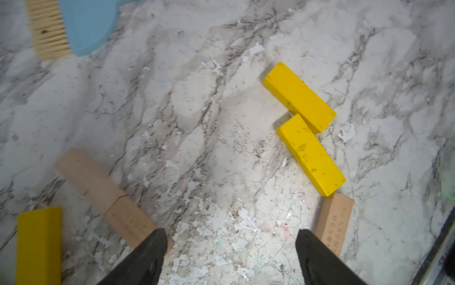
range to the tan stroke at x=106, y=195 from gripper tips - 154 mm
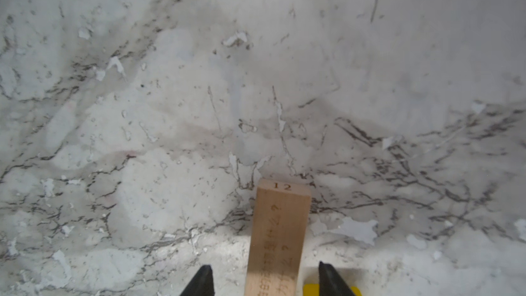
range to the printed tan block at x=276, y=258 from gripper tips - 10 mm
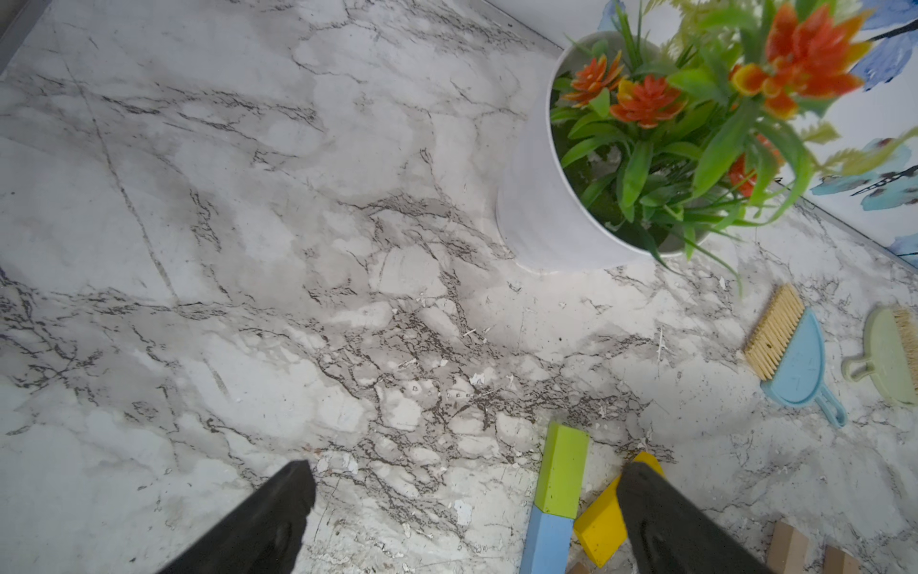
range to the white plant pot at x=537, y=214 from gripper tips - 148 mm
